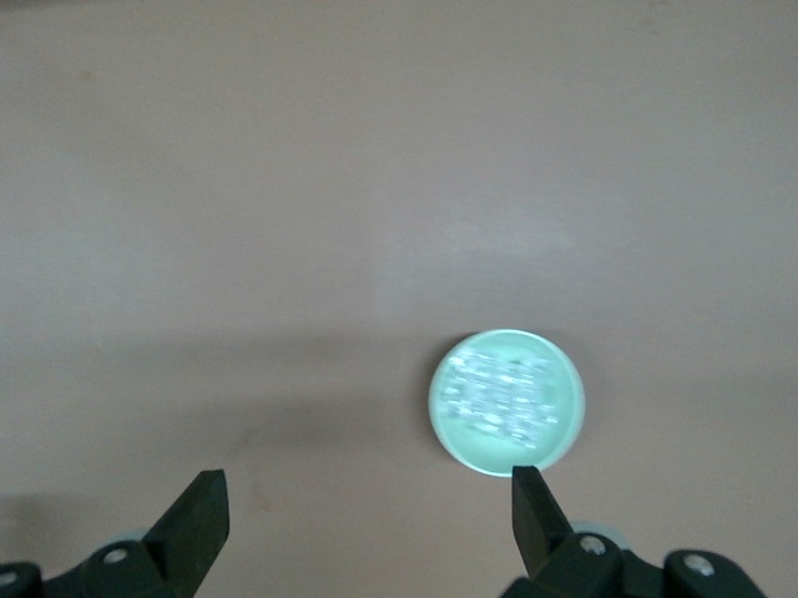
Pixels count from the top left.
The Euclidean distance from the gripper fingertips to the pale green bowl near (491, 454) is thirteen inches.
